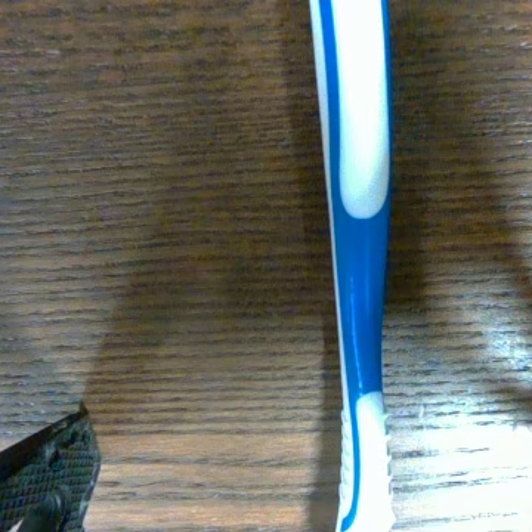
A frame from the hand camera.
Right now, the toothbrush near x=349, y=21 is 0.07m from the gripper tips.
